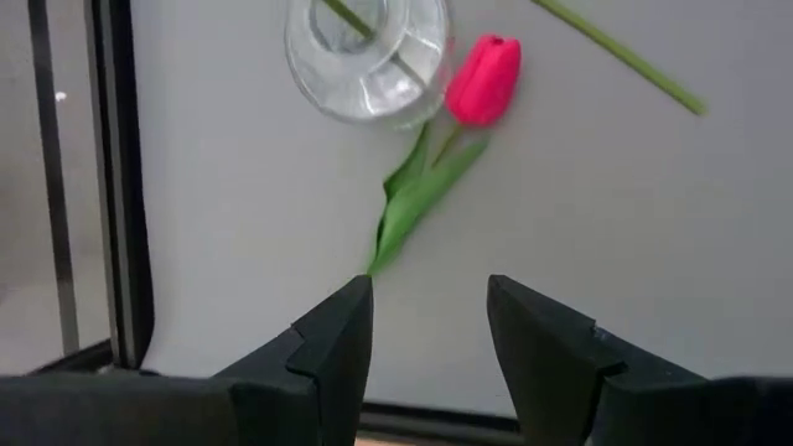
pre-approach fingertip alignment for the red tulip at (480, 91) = right: 3.0 cm; up: 5.1 cm
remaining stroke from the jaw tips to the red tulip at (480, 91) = 11.8 cm
